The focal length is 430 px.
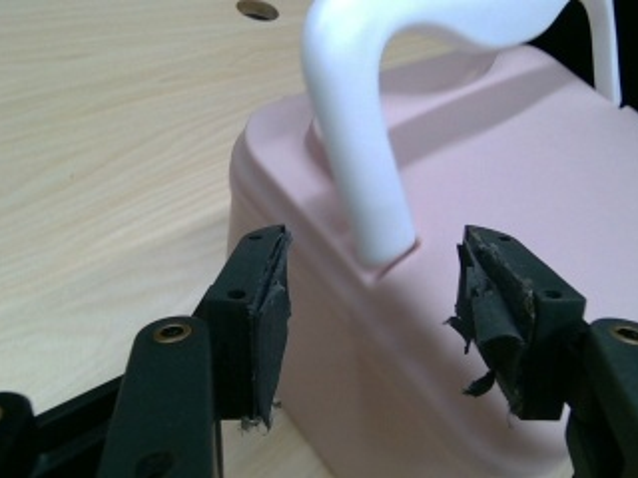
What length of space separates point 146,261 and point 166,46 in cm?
25.0

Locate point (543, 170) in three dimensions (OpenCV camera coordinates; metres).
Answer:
(0.104, -0.032, 0.194)

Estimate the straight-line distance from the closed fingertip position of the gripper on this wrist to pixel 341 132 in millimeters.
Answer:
42

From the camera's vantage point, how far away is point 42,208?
285 mm

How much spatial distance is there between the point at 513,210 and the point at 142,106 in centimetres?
31.0

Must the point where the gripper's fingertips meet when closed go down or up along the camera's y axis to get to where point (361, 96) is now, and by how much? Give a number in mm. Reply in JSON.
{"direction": "up", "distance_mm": 48}

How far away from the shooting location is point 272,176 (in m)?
0.160

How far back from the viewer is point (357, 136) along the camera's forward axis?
127 mm

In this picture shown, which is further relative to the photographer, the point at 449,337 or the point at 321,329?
the point at 321,329

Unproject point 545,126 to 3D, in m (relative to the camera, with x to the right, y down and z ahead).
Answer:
(0.116, -0.058, 0.215)

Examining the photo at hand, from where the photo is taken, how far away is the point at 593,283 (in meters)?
0.161

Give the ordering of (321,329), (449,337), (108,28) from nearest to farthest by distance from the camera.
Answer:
1. (449,337)
2. (321,329)
3. (108,28)

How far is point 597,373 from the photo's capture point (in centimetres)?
6.3

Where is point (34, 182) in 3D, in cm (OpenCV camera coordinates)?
(-18.9, -3.8, 29.5)

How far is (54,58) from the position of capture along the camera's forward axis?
37.5 centimetres

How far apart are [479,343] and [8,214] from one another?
0.981ft

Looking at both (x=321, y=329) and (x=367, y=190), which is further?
(x=321, y=329)

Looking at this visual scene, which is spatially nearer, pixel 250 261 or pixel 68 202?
pixel 250 261

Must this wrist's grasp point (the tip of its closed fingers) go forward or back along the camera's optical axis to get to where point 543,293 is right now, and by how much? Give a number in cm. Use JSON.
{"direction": "back", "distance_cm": 4.0}

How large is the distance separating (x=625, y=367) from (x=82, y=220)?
0.302 m

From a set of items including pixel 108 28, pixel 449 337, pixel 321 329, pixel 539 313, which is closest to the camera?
pixel 539 313

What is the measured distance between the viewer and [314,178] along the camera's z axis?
6.40 inches

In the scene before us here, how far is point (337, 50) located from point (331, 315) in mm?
90

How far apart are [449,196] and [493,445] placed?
9.1cm

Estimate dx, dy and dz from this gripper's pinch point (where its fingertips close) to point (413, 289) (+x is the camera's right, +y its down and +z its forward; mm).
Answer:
(16, 9, 28)

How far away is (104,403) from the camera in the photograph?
6.7cm

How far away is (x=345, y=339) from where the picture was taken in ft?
0.521
